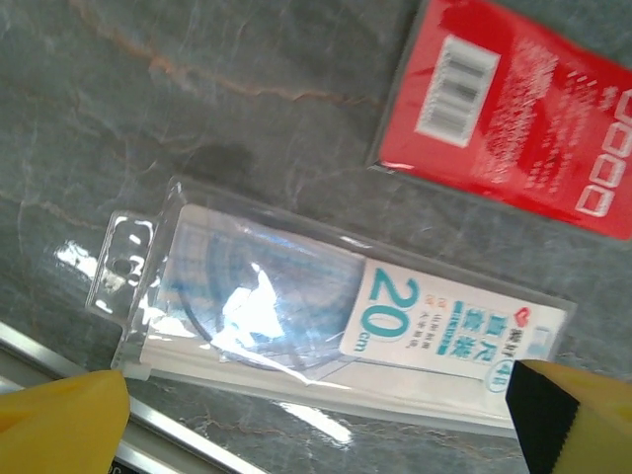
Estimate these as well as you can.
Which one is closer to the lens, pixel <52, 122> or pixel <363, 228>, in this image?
Pixel <52, 122>
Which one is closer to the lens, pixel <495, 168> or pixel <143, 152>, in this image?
Pixel <143, 152>
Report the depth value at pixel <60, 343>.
Approx. 16.4 centimeters
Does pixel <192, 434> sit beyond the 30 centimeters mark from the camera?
No
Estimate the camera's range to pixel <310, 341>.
Approx. 18.6 centimeters
